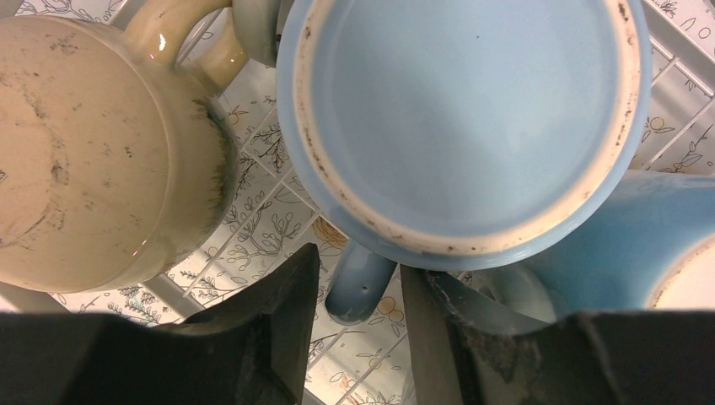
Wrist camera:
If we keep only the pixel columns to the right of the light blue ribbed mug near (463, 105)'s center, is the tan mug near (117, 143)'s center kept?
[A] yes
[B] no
B
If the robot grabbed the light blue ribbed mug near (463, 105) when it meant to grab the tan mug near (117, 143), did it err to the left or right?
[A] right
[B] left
A
